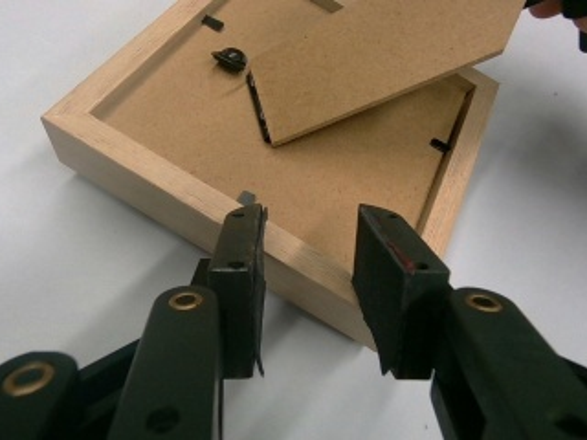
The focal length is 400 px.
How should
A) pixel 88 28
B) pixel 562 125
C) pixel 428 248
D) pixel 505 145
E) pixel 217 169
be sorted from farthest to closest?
1. pixel 562 125
2. pixel 505 145
3. pixel 88 28
4. pixel 217 169
5. pixel 428 248

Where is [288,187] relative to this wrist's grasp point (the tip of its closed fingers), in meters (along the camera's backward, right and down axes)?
(-0.001, -0.005, -0.017)

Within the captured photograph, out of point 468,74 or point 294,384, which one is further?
point 468,74

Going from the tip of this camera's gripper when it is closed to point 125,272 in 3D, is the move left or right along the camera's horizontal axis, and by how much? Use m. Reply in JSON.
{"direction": "left", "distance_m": 0.057}

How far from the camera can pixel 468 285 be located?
159mm

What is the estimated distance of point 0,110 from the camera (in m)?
0.14

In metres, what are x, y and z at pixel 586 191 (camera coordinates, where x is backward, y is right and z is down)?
(-0.203, 0.144, -0.014)

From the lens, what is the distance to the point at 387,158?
0.13 m

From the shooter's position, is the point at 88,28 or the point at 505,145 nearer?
the point at 88,28

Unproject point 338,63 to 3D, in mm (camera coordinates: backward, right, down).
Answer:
(-125, 14, -49)

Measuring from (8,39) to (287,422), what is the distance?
17.3cm

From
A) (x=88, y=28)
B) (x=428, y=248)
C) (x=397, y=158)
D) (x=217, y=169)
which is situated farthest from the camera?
(x=88, y=28)

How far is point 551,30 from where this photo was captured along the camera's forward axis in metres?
0.26

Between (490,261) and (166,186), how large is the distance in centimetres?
13.4

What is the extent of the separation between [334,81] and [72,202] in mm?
94

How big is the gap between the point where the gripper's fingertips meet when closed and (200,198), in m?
0.03

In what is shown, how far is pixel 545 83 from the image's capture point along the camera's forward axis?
233 millimetres

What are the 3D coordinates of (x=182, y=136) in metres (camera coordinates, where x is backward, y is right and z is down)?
(-0.112, -0.032, -0.024)

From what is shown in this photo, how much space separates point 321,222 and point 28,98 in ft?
0.39

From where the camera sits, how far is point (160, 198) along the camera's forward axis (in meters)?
0.10

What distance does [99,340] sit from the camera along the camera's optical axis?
11.3cm

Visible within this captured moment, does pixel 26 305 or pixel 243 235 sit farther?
pixel 26 305

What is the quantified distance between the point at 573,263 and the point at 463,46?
4.56 inches

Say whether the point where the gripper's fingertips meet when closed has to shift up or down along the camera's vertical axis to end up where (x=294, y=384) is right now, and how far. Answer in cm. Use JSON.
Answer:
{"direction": "down", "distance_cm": 4.3}

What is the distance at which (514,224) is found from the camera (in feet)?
0.59

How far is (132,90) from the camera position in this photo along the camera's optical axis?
112 millimetres

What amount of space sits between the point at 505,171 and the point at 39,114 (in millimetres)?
199
